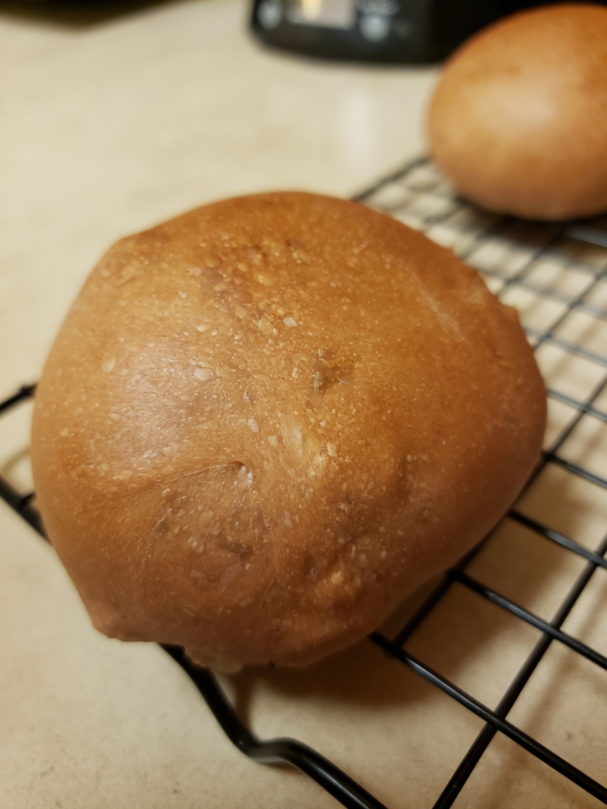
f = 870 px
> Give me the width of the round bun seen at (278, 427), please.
To grasp the round bun seen at (278, 427), the gripper must open about 10.3 centimeters.
